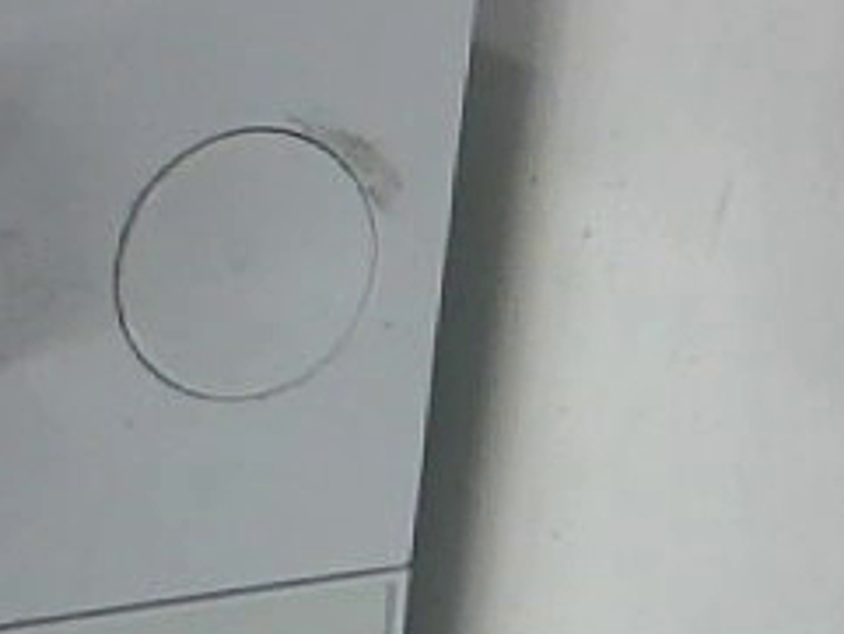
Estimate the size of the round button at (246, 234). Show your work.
Real size ≈ 3.5 cm
Edge pixels: (246, 127), (246, 397)
Apparent size = 397 - 127 = 270 px
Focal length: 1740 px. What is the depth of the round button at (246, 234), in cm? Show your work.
Depth = focal length × real size / apparent size = 1740 × 3.5 / 270 = 22.6 cm
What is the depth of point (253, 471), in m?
0.229
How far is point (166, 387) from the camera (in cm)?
21.9
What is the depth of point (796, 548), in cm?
19.8
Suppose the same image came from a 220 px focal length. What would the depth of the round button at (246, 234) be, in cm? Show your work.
Depth = focal length × real size / apparent size = 220 × 3.5 / 270 = 2.9 cm
